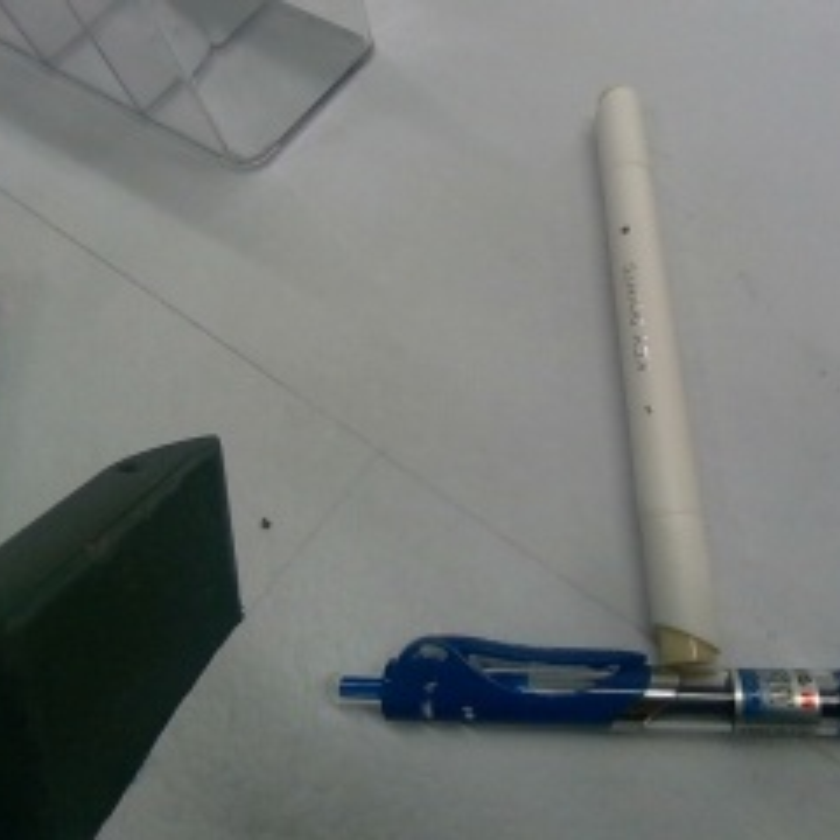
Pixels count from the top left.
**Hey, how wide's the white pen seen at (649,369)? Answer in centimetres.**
Roughly 1.2 cm.

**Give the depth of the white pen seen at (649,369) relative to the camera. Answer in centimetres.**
The camera is 16.5 cm from the white pen seen at (649,369).

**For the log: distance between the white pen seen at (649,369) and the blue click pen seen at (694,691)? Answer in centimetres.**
Roughly 6.6 cm.

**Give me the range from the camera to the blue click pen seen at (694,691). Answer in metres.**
0.141 m.

